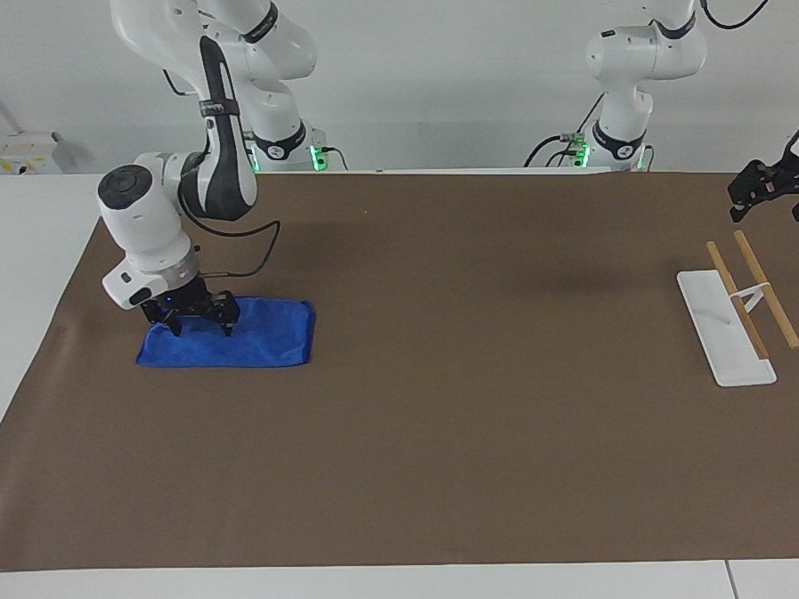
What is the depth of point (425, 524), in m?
0.810
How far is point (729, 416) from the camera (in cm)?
91.7
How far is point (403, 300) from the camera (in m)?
1.044
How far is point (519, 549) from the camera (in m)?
0.793
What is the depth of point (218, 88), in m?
0.773
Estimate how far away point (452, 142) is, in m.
1.976
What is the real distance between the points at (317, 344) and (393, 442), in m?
0.230
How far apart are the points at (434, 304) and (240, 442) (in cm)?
40.8
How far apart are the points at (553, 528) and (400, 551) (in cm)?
22.8
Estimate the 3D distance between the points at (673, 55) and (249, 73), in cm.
86.6
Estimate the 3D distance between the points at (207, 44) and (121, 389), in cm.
58.2
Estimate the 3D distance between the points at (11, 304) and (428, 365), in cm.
79.0
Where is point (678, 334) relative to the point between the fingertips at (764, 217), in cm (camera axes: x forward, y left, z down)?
23.4, 2.6, 18.8
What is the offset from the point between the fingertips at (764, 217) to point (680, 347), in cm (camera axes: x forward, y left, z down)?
22.1, 2.6, 21.1
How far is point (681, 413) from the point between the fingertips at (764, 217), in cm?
35.0
